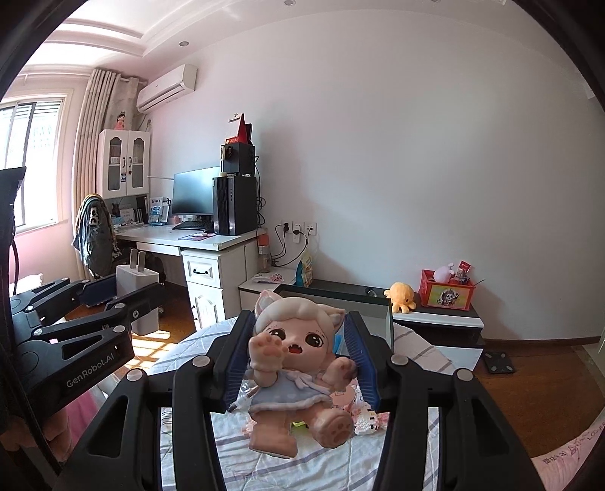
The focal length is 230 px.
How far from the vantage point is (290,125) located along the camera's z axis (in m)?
1.401

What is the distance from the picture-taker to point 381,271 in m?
1.434

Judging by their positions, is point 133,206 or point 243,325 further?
point 133,206

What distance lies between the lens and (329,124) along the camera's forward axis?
4.326ft

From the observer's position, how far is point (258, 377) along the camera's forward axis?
8.0 cm

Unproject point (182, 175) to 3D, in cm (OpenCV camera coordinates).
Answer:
(-92.3, -66.6, 161.7)

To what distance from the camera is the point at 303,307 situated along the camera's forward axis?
0.095 m

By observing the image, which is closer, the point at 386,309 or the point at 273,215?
the point at 386,309

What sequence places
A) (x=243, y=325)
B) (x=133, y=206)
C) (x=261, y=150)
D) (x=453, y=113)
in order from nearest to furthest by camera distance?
(x=243, y=325)
(x=453, y=113)
(x=261, y=150)
(x=133, y=206)

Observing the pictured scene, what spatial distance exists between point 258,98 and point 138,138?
54.87 inches

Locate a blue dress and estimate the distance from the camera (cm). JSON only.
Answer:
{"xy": [295, 374], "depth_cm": 8.0}

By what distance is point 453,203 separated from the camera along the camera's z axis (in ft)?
3.851

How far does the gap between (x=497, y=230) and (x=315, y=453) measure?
1601mm

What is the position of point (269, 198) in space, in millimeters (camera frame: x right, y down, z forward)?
(-201, -423, 1574)

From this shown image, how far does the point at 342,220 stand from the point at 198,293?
998 millimetres

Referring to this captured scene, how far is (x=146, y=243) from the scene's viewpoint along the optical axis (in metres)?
1.389

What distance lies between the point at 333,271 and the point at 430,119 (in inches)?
47.82

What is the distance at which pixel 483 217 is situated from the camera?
43.76 inches
